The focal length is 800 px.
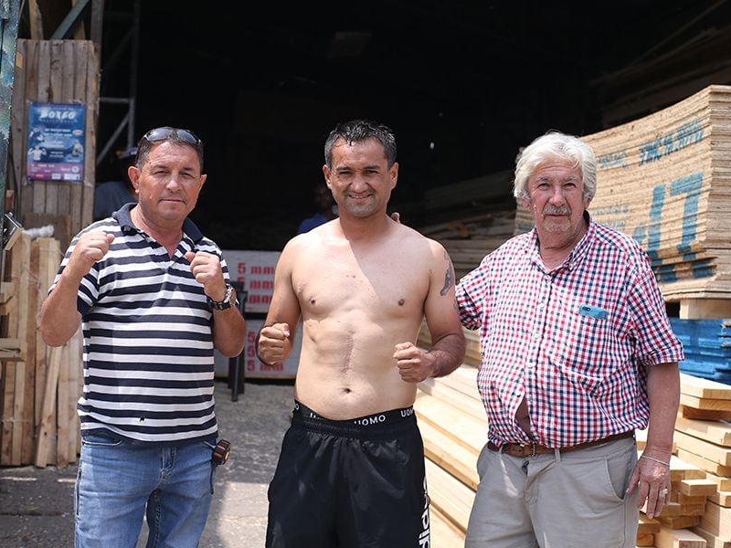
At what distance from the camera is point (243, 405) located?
29.1ft

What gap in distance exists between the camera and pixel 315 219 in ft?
26.2

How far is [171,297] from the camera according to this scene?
9.33 feet

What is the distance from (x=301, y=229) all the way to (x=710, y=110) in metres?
4.42

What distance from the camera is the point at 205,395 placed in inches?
115

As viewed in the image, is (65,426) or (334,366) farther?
(65,426)

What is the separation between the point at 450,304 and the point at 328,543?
3.21 feet

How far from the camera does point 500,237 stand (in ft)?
30.0

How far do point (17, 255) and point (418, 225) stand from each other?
7.33 metres

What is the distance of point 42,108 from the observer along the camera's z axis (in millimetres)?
6248

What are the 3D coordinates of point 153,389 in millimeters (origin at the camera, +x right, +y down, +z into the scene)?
(-734, 401, 2771)

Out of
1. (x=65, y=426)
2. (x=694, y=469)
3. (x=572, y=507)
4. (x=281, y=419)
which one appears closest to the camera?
(x=572, y=507)

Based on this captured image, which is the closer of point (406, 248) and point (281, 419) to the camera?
point (406, 248)

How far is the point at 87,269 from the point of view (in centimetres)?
265

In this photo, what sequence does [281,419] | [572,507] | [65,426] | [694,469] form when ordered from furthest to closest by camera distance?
1. [281,419]
2. [65,426]
3. [694,469]
4. [572,507]

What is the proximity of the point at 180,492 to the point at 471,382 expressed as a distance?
2625mm

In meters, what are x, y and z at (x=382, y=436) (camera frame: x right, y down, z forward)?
(0.06, 0.58, 2.84)

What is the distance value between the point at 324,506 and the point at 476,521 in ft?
1.88

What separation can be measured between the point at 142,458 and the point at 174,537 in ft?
1.13

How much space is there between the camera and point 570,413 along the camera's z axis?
2.71 metres

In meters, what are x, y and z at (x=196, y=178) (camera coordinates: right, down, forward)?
(-0.63, -0.36, 2.98)

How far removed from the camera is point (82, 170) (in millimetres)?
6344

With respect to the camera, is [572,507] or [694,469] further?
[694,469]
